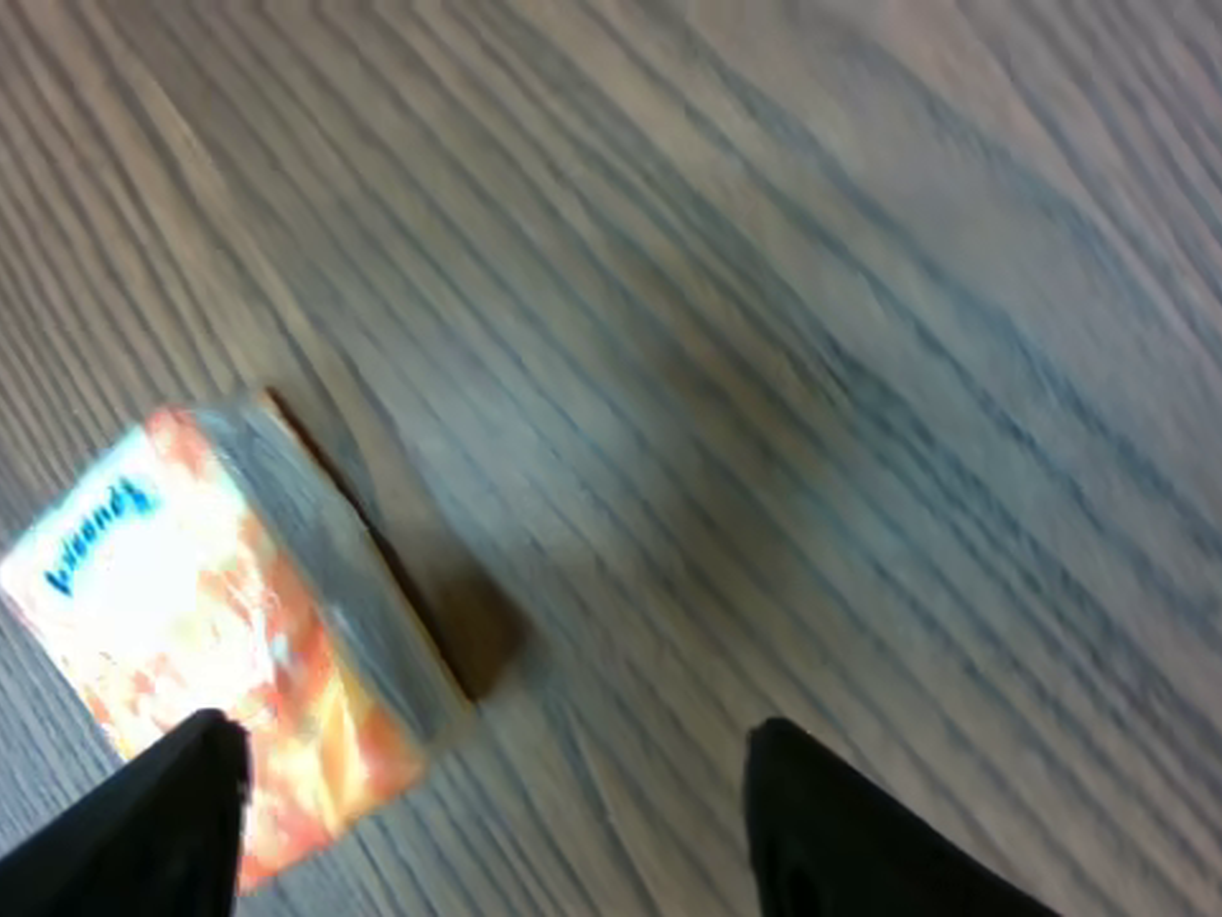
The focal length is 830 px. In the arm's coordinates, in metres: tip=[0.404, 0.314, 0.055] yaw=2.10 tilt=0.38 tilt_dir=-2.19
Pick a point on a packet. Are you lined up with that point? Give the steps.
Packet: at (197, 582)
Going straight down, the gripper lands at: (566, 618)
Gap right in the image ≈ -0.056 m
Gap up in the image ≈ 0.011 m
Image right, in the arm's axes = (cos(yaw), sin(yaw)) = (cos(2.10), sin(2.10)) = (-0.505, 0.863)
Image up, in the arm's axes = (-sin(yaw), cos(yaw)) = (-0.863, -0.505)
Move = gap right × image right + gap up × image up = -0.056 × (-0.505, 0.863) + 0.011 × (-0.863, -0.505) = (0.019, -0.054) m
Goal = tip + move = (0.404, 0.314) + (0.019, -0.054) = (0.423, 0.260) m
Length of the move = √(0.019² + (-0.054)²) = 0.057 m
Lined up (within 0.02 m)? 0.057 ≥ 0.02, so no
